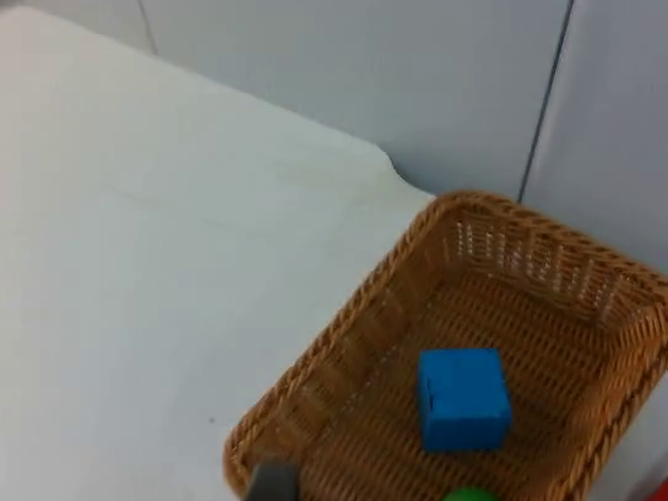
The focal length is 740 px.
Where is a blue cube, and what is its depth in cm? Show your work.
Location: (462, 392)
Endpoints: (461, 349), (467, 449)
Apparent span = sqrt((467 - 461)**2 + (449 - 349)**2) = 100 px
Physical span ~ 6.8 cm
Distance = focal length * physical span / apparent span = 740 * 6.8 / 100 = 50.3 cm
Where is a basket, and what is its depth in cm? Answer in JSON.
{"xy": [484, 273], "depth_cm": 58.8}
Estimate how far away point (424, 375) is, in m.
0.480
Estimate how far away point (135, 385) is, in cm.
57.4
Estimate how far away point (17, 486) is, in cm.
53.6
